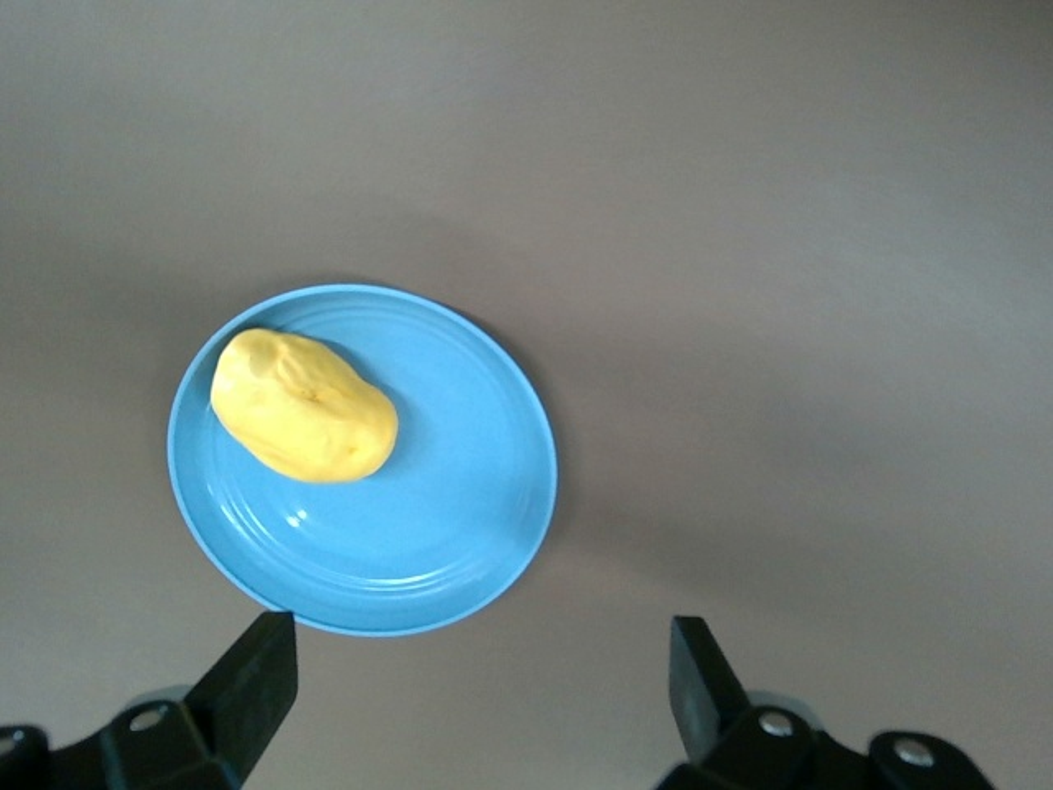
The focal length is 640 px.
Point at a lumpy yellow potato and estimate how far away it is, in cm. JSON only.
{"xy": [290, 399], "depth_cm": 28.2}
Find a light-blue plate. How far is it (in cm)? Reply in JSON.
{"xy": [403, 550], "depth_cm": 35.5}
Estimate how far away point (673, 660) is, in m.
0.14
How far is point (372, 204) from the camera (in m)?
0.31
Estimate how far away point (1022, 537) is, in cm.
36.4
